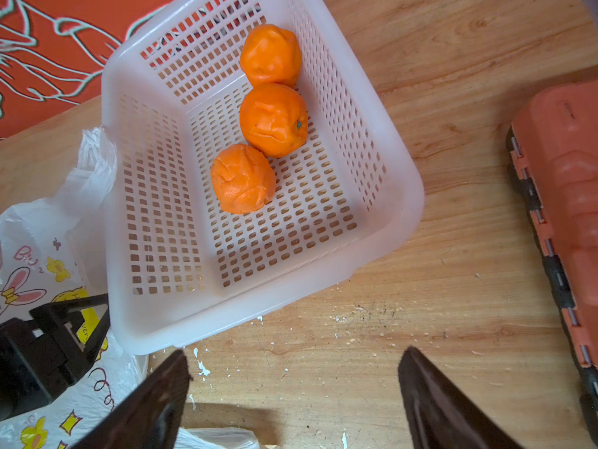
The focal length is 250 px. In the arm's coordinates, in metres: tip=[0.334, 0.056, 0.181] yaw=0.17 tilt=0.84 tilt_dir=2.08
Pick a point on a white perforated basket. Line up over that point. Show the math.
White perforated basket: at (247, 311)
Where the gripper would land: (355, 329)
Error right in the picture ≈ -0.058 m
Error up in the picture ≈ 0.015 m
Picture right, in the arm's axes = (cos(yaw), sin(yaw)) = (cos(0.17), sin(0.17)) = (0.986, 0.169)
Picture up, in the arm's axes = (-sin(yaw), cos(yaw)) = (-0.169, 0.986)
Move = error right × picture right + error up × picture up = -0.058 × (0.986, 0.169) + 0.015 × (-0.169, 0.986) = (-0.060, 0.005) m
Goal = tip + move = (0.334, 0.056) + (-0.060, 0.005) = (0.274, 0.061) m
Length of the move = √((-0.060)² + 0.005²) = 0.060 m
Lined up before moving (within 0.02 m)? 0.060 ≥ 0.02, so no
